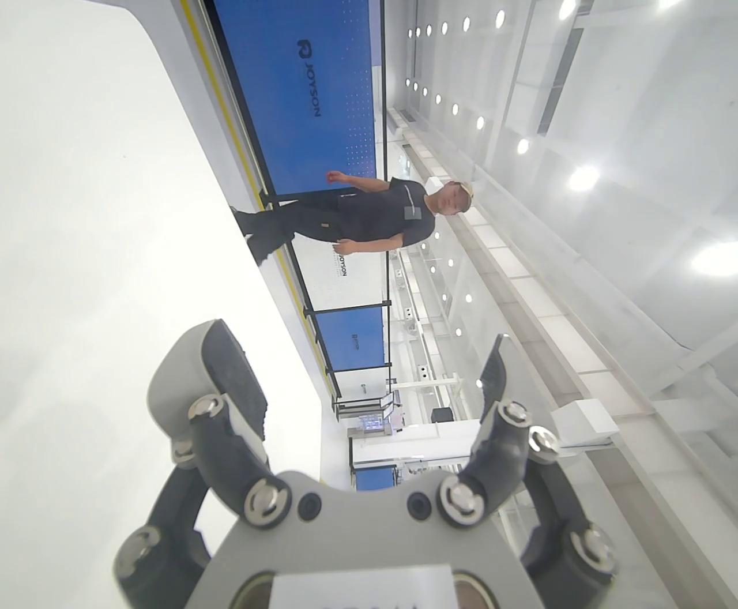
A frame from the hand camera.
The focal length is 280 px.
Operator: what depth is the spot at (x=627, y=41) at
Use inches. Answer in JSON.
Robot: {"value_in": 90.1}
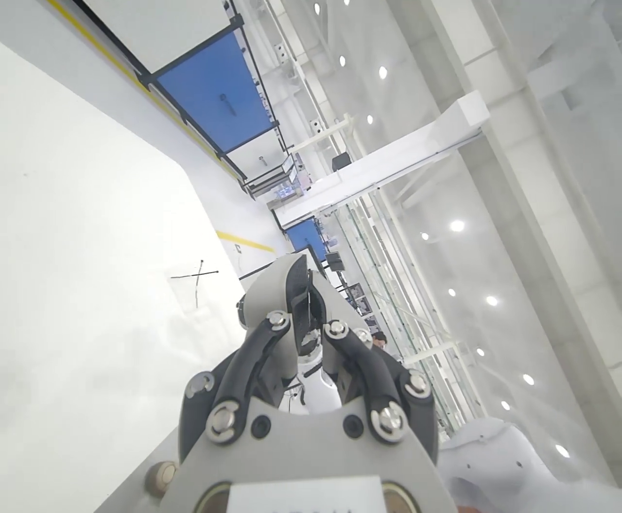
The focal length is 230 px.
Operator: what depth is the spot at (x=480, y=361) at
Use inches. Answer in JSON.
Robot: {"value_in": 161.6}
